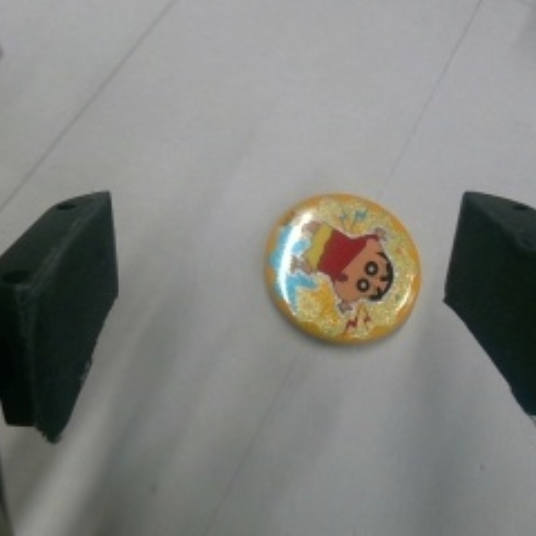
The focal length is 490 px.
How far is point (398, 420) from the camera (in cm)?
12.8
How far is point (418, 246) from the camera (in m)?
0.144
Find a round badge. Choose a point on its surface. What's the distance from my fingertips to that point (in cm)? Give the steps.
Where the fingertips would meet: at (273, 247), depth ≈ 10.8 cm
Round badge: at (342, 257), depth ≈ 13.4 cm
Forward = object depth - fingertip depth = 13.4 - 10.8 = 2.6 cm
Right of the fingertips ≈ 2.0 cm
Down from the fingertips ≈ 0.2 cm
Straight-line distance = sqrt(forward^2 + right^2 + down^2) = sqrt(2.6^2 + 2.0^2 + 0.2^2) = 3.3 cm
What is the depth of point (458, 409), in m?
0.130
